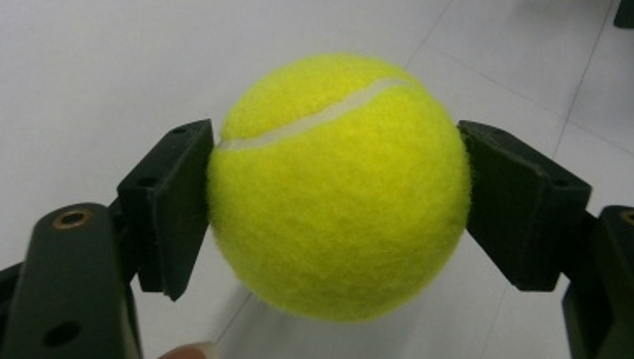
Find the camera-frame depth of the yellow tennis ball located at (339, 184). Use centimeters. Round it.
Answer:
6 centimeters or so.
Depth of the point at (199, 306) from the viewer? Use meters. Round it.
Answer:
0.14 meters, roughly.
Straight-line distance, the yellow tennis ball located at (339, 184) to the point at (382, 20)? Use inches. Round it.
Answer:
Approximately 8 inches.
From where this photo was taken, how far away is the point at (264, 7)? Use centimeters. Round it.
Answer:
That's 22 centimeters.
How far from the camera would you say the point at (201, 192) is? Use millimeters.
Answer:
Depth: 90 millimeters.
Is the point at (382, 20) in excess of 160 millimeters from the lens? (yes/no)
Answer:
yes
